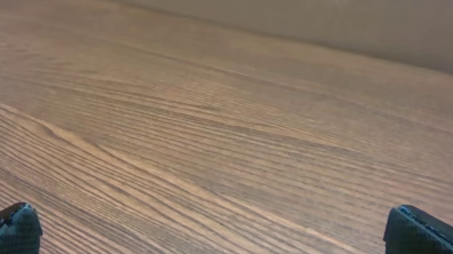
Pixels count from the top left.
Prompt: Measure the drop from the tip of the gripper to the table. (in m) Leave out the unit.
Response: 0.174

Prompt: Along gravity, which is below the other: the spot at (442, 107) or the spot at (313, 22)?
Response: spot at (442, 107)

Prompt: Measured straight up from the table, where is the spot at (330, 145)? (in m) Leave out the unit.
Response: 0.000

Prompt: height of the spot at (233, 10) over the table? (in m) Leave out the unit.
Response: 0.032

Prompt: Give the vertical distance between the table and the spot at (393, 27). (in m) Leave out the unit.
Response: 0.053

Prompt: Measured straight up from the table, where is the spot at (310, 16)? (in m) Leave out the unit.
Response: 0.047

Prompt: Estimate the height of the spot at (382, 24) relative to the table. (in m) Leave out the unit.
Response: 0.054

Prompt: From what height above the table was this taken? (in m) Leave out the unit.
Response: 0.252

